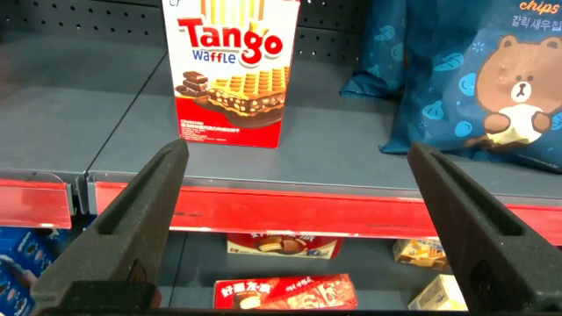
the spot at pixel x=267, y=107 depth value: 28.7 centimetres.
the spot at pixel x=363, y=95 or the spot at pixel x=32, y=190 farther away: The spot at pixel x=363, y=95.
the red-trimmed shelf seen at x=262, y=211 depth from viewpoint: 27.8 centimetres.
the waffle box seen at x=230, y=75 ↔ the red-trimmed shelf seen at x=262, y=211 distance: 13.2 centimetres.
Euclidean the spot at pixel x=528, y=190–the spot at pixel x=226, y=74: 33.5 centimetres.
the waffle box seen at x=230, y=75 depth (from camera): 26.6 centimetres.
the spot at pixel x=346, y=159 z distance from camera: 31.4 centimetres.
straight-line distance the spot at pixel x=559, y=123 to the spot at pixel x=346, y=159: 21.5 centimetres.
